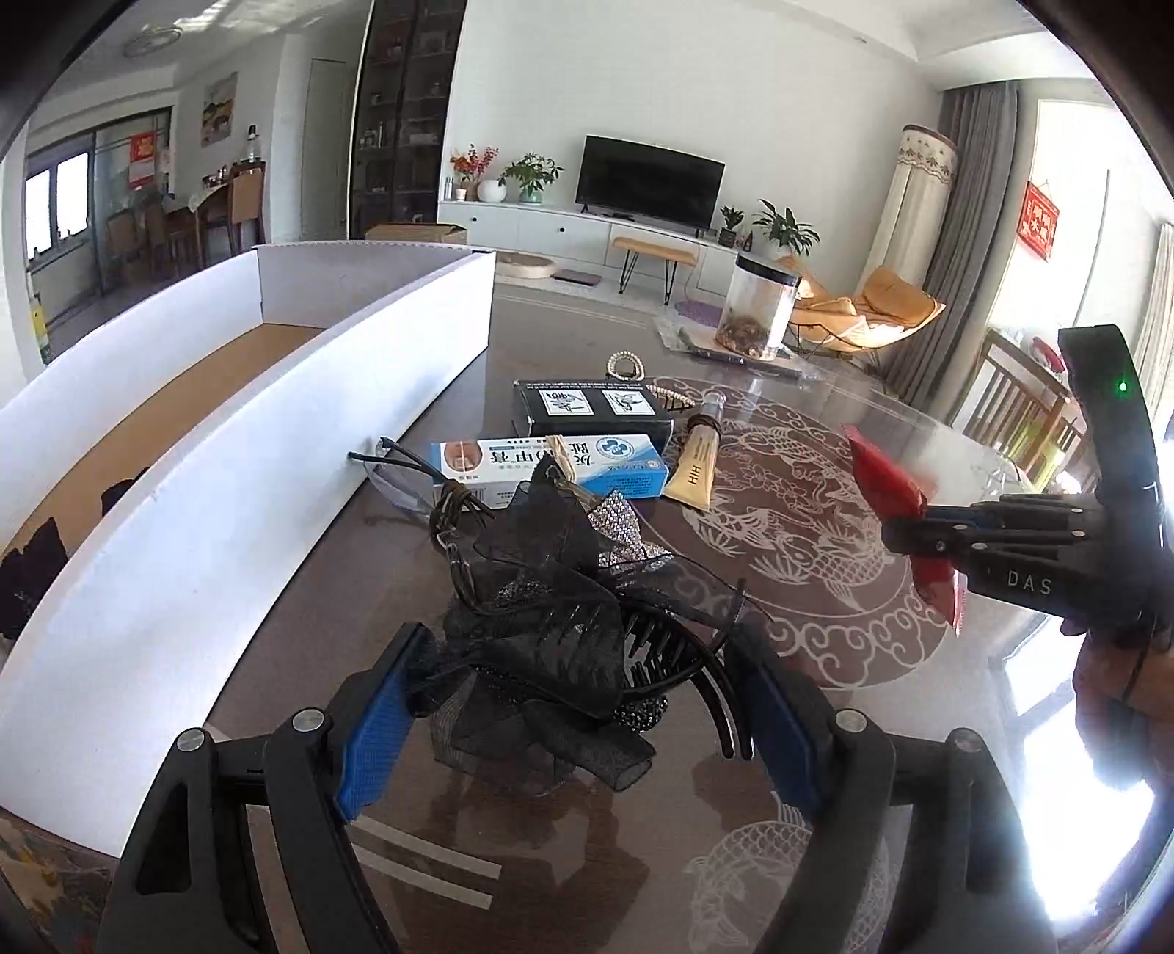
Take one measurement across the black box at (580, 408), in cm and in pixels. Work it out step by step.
True span ≈ 10.7 cm
Opposite edges: (522, 402), (674, 419)
Span in the image = √((674 - 522)² + (419 - 402)²) = 153 px
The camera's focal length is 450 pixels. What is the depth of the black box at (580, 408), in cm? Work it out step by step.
Depth = focal length · true span / span in the image = 450 · 10.7 / 153 = 31.5 cm
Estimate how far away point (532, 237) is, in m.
2.578
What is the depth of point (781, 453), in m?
0.372
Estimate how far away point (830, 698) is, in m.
0.200
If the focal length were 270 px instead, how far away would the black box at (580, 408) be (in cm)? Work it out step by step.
Depth = focal length · true span / span in the image = 270 · 10.7 / 153 = 18.9 cm
